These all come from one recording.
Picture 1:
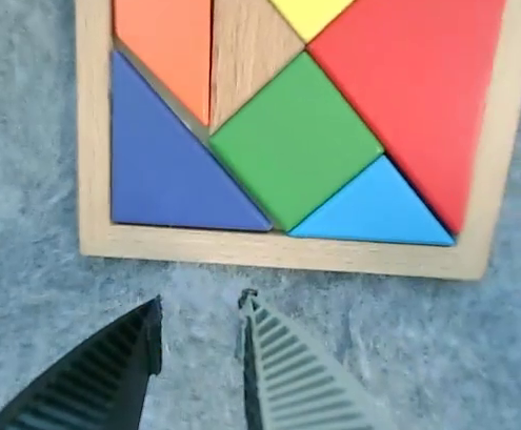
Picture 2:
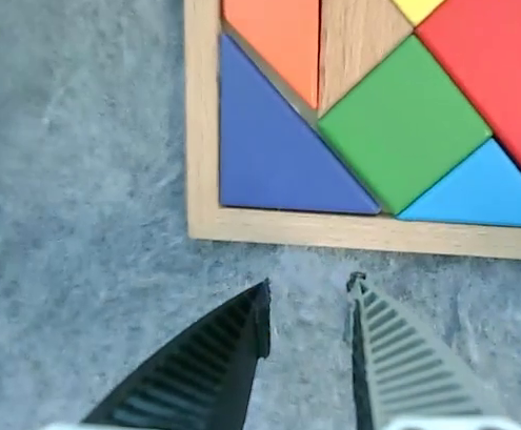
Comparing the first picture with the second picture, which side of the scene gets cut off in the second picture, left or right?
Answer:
Right.
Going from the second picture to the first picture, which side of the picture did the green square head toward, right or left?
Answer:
Left.
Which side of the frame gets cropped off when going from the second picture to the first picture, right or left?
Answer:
Left.
